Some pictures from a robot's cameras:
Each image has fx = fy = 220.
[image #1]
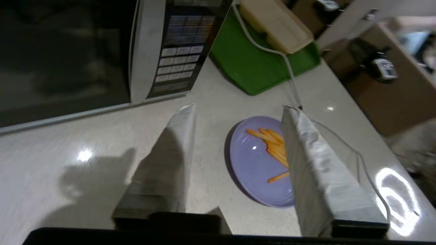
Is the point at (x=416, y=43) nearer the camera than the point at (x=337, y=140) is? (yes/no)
No.
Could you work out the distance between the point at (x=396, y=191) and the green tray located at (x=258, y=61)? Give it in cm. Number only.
51.3
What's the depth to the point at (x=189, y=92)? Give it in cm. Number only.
44.8
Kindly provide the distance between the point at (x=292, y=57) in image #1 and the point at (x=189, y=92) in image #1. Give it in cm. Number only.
37.7
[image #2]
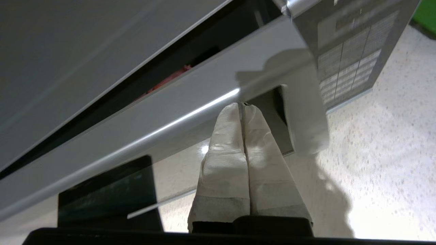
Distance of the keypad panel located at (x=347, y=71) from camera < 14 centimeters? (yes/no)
No.
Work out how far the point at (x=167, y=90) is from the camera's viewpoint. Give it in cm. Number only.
13.4
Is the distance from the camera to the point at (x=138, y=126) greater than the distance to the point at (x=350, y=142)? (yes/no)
No.
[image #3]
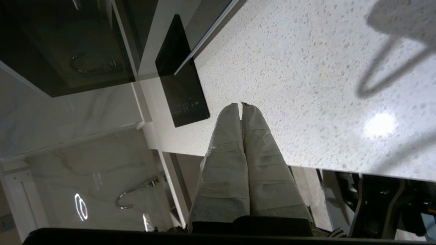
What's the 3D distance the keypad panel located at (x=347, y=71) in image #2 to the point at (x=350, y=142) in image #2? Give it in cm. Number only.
14.8
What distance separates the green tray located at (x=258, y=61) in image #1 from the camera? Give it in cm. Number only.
60.5
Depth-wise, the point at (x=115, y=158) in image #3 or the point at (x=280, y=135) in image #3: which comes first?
point at (x=280, y=135) in image #3
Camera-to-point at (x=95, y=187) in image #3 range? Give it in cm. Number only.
159.2
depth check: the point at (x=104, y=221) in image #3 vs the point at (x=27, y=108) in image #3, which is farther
point at (x=104, y=221) in image #3
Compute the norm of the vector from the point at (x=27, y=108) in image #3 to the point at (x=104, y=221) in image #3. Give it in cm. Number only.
94.0
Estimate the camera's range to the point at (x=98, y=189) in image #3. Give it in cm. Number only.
159.5
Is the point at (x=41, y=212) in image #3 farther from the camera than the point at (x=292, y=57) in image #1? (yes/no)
Yes.
